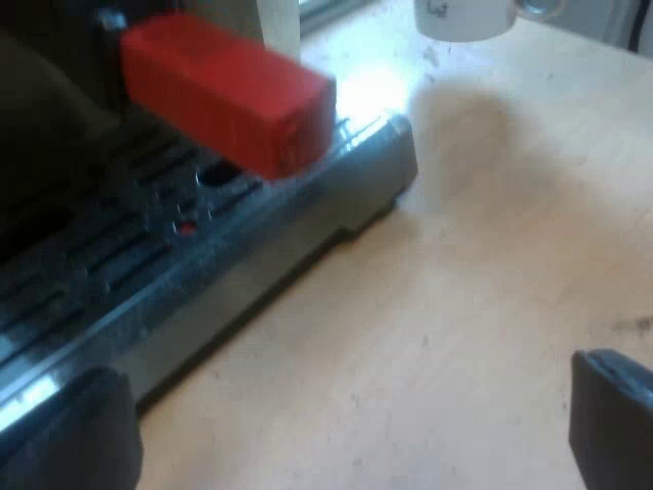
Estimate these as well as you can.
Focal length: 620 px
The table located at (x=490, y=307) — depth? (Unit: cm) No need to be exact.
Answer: 34 cm
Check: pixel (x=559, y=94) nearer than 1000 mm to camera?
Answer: yes
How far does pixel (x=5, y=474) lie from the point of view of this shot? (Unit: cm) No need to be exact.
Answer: 8 cm
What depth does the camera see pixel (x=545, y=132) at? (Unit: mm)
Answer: 467 mm
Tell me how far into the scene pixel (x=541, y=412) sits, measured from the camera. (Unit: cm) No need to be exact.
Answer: 29 cm
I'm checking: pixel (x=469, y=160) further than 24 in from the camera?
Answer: no
